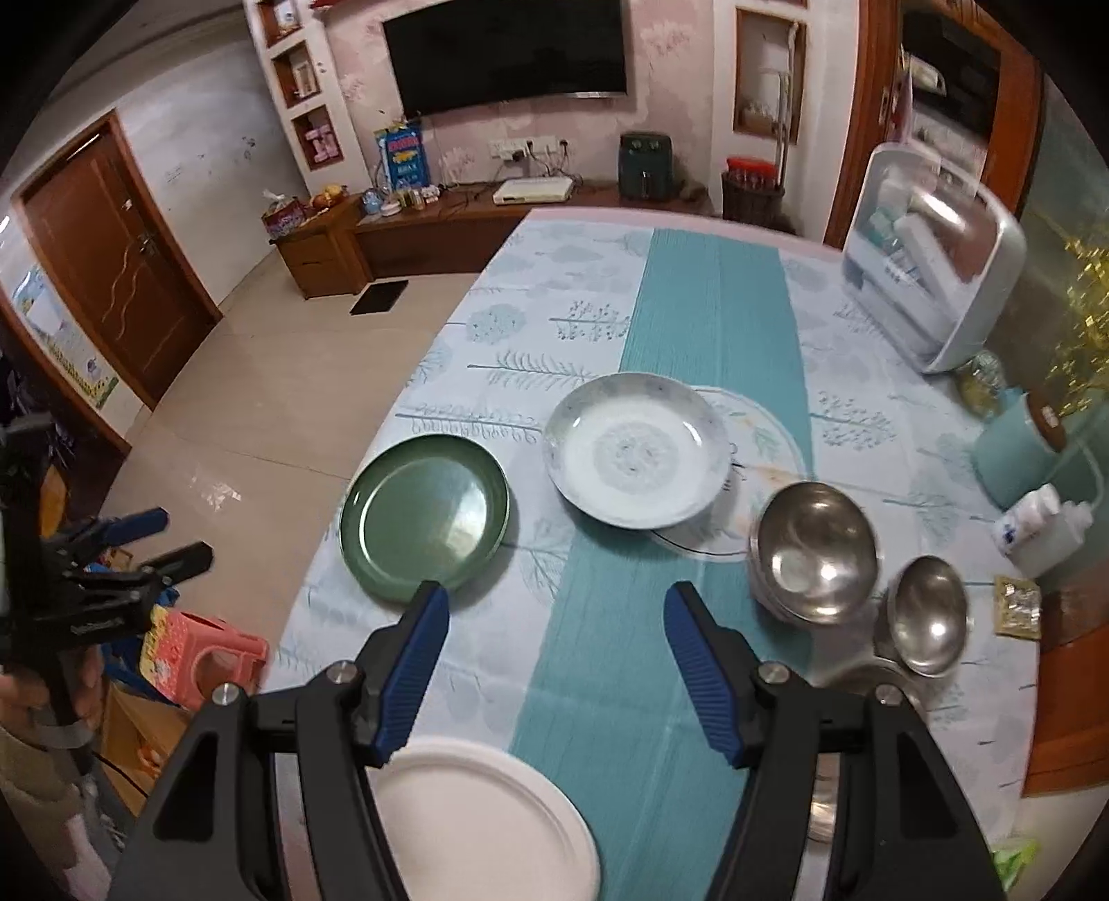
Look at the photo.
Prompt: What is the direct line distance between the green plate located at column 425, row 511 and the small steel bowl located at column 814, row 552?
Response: 35.8 centimetres

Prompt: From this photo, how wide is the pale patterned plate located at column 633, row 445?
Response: 17.6 centimetres

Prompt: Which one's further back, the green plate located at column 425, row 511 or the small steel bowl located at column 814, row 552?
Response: the green plate

